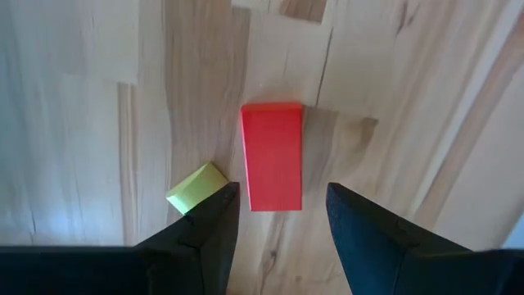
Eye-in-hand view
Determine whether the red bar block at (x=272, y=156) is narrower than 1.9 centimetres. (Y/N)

N

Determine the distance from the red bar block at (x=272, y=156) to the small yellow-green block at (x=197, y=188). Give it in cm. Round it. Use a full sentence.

The distance separating the red bar block at (x=272, y=156) and the small yellow-green block at (x=197, y=188) is roughly 5 centimetres.

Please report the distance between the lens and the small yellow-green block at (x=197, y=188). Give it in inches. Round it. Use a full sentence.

From the viewpoint of this photo, the small yellow-green block at (x=197, y=188) is 6 inches away.

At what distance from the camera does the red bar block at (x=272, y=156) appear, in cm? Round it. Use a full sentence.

The red bar block at (x=272, y=156) sits 14 centimetres from the camera.

